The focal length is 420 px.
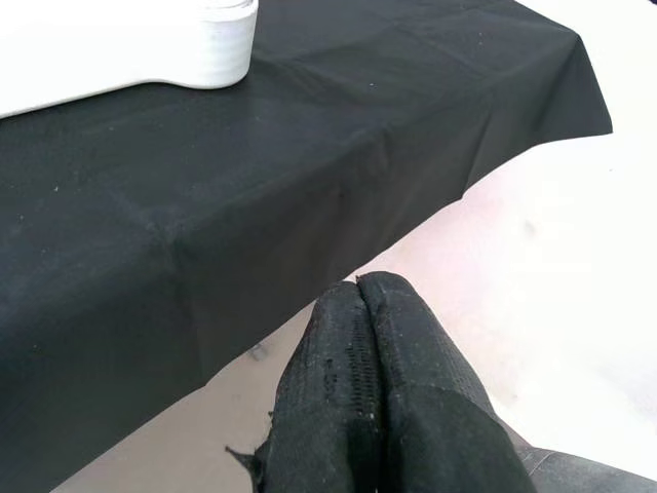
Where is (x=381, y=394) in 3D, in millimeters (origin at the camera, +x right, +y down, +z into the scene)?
(8, 23, 64)

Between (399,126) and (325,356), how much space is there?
0.243 meters

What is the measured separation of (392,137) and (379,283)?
8.32 inches

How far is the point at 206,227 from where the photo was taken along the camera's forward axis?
19.7cm

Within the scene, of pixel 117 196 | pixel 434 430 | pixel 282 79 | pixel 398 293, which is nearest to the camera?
pixel 434 430

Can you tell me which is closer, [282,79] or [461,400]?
[461,400]

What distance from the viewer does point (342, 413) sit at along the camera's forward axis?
58 millimetres

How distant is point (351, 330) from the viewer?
7.2 cm

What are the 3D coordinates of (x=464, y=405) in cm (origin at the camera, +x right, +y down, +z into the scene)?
(1.9, 2.2, 5.9)

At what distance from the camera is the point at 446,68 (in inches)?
13.58

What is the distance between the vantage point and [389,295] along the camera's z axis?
0.264ft

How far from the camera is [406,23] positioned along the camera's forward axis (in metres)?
0.384

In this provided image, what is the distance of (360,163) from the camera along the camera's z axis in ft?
0.868

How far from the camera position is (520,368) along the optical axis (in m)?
0.814

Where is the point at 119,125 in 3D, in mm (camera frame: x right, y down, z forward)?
(-110, -63, 217)

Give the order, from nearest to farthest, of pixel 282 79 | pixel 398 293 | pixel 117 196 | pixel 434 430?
pixel 434 430 → pixel 398 293 → pixel 117 196 → pixel 282 79

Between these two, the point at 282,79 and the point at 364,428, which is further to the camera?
the point at 282,79

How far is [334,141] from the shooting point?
0.255 metres

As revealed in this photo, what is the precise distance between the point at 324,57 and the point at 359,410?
0.307 meters

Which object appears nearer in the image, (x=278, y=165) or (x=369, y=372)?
(x=369, y=372)
